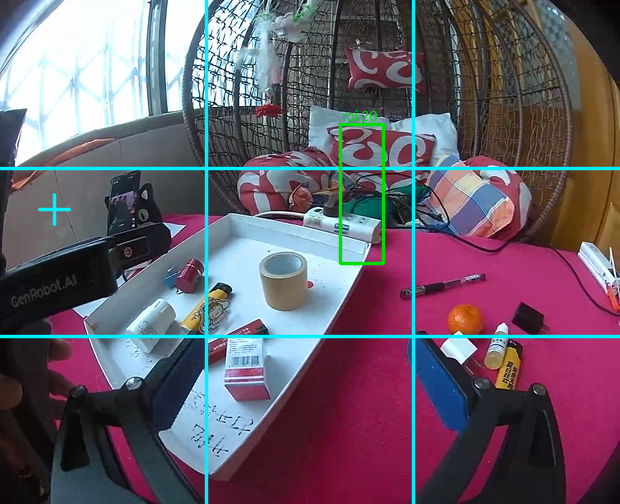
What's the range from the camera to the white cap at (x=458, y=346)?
176 mm
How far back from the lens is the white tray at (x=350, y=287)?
234 mm
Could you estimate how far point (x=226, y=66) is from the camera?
498 mm
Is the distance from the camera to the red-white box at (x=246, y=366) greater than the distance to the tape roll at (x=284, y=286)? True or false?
False
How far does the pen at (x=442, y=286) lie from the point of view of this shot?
268 mm
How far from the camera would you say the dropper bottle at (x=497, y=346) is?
171 mm
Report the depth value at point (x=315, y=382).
192 mm
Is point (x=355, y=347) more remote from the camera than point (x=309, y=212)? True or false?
False
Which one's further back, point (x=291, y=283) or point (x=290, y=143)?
Point (x=290, y=143)
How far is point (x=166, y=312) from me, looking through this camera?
228 mm
